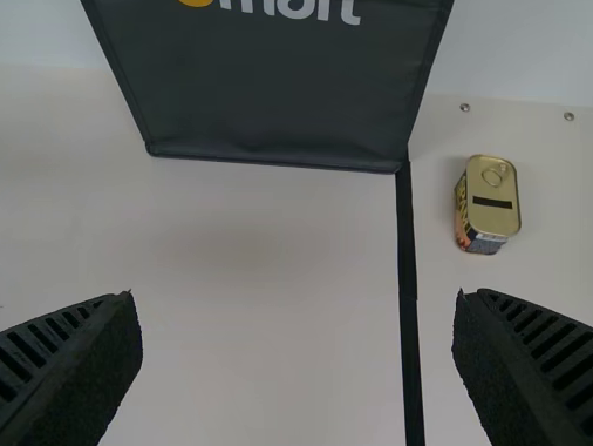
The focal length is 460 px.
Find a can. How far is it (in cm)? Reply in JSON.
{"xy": [486, 198], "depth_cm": 48.1}
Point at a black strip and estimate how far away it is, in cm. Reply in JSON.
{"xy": [406, 234], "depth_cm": 50.8}
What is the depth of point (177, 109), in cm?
47.3
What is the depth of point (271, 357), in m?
0.44
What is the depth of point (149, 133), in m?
0.51
